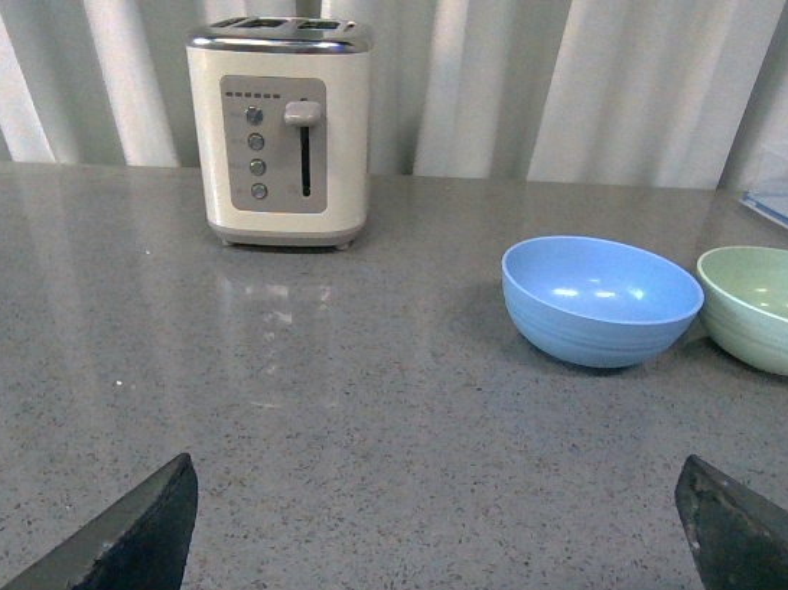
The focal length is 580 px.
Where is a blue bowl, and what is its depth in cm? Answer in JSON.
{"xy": [601, 303], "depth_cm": 44.1}
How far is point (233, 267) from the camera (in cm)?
51.2
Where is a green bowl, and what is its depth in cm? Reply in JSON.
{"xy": [758, 313], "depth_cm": 35.9}
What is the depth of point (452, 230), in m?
0.611
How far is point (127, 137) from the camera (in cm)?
74.7
